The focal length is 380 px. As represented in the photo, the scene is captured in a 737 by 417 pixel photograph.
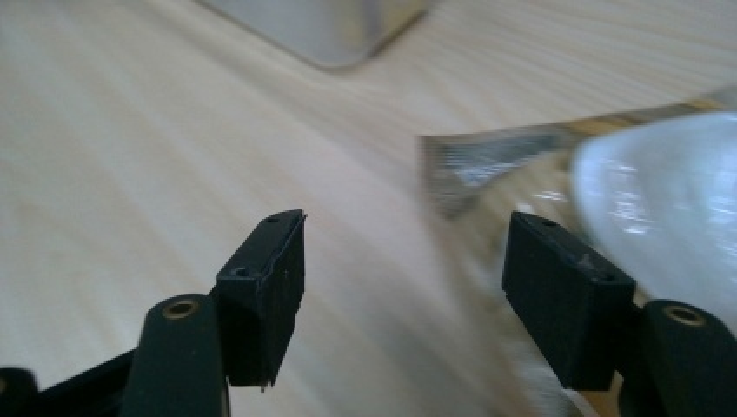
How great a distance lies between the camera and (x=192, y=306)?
2.52 inches

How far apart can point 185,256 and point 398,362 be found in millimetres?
96

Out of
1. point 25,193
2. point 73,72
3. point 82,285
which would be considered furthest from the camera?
point 73,72

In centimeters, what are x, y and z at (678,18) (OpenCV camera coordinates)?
(17.6, -10.8, 21.2)

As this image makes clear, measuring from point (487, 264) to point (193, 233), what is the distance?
0.120 meters

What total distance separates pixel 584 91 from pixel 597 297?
0.160 metres

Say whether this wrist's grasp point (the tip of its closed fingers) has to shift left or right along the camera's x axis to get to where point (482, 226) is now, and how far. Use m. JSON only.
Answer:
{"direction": "right", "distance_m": 0.033}

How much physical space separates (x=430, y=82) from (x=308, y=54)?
0.066 meters

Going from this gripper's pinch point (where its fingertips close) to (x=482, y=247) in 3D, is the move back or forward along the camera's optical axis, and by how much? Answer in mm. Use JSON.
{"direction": "forward", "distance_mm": 21}

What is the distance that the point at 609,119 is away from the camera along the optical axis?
17.4 centimetres

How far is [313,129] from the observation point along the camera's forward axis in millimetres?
187

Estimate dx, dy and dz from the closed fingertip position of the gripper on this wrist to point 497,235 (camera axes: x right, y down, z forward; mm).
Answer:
(37, 3, 21)

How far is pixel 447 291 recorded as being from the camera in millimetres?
142

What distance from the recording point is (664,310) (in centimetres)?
6.3

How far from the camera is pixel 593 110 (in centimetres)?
18.3

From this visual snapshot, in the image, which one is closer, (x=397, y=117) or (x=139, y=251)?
(x=139, y=251)

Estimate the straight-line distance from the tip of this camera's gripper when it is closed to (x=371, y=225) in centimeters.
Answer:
4.7

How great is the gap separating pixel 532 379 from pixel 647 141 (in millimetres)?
104

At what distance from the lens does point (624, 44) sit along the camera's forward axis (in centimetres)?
20.5

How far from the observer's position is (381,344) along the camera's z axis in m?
0.134

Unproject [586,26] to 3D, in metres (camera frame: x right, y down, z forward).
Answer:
(0.125, -0.104, 0.214)

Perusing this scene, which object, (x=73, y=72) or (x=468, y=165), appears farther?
(x=73, y=72)

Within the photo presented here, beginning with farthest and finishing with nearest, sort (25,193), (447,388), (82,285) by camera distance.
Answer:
(25,193) → (82,285) → (447,388)

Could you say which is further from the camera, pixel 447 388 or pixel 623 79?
pixel 623 79

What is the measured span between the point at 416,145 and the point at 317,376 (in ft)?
0.355

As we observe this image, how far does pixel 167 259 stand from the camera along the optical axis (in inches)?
6.15

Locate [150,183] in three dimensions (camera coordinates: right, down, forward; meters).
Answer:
(-0.102, -0.012, 0.177)
